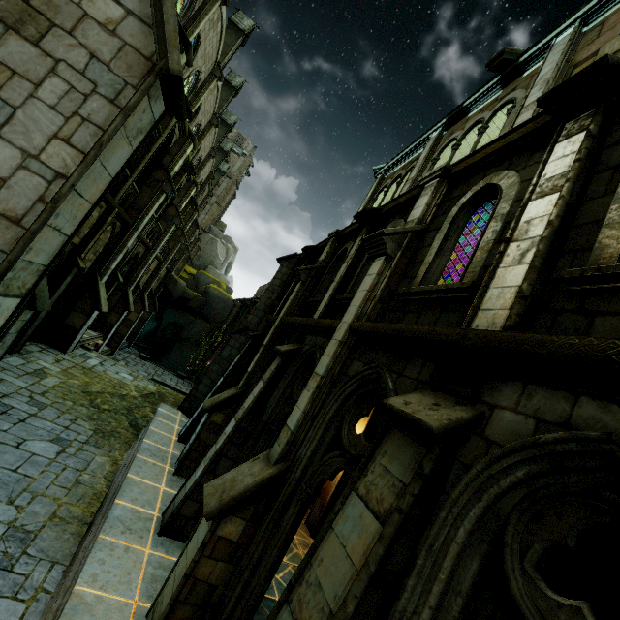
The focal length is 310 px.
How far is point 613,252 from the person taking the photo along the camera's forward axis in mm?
2645

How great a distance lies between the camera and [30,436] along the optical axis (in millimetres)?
7688

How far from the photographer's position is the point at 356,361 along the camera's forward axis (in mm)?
4930

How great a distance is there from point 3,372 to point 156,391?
6760 millimetres

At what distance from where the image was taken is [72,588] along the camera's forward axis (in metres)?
4.69

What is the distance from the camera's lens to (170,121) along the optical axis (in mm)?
12922

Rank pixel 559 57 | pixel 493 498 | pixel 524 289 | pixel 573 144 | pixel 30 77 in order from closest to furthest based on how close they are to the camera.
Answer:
pixel 493 498
pixel 524 289
pixel 573 144
pixel 30 77
pixel 559 57

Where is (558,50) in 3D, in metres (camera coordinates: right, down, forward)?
(5.76, -6.01, 7.19)

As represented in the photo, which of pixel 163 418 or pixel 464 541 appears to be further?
pixel 163 418

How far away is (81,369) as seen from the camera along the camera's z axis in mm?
13469

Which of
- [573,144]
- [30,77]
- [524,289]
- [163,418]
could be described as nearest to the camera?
[524,289]

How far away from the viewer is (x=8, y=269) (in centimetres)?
394

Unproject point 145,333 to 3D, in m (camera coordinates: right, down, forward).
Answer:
(-19.68, 2.84, 37.16)

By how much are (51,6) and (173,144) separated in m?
12.6

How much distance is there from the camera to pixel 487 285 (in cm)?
342

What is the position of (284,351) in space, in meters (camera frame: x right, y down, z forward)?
(-0.60, 0.96, 7.25)

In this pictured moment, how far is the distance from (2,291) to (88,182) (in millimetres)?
1865

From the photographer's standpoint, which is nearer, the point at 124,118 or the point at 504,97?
the point at 124,118

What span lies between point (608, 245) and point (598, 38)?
713cm

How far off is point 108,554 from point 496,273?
7.55 metres

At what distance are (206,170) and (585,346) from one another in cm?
4157

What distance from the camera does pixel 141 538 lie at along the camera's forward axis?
20.2 ft
